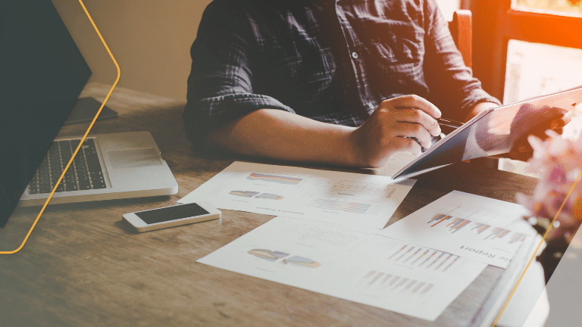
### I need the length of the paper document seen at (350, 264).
28.3 cm

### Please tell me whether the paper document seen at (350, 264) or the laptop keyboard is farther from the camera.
The laptop keyboard

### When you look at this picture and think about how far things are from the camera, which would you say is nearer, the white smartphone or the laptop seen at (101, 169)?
The white smartphone

